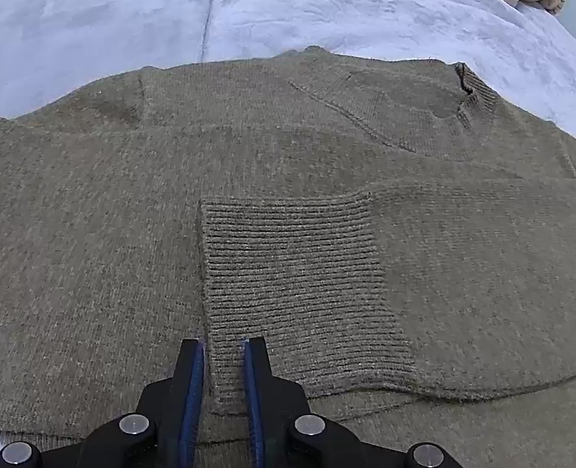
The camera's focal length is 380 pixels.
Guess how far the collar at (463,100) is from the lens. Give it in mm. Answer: 246 mm.
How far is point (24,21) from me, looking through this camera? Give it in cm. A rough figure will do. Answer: 20 cm.
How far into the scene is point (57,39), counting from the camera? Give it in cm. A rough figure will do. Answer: 20 cm.
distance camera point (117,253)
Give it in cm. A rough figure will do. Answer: 13 cm.
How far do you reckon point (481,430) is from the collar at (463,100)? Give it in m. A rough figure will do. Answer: 0.21 m.
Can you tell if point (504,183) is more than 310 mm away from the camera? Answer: No.
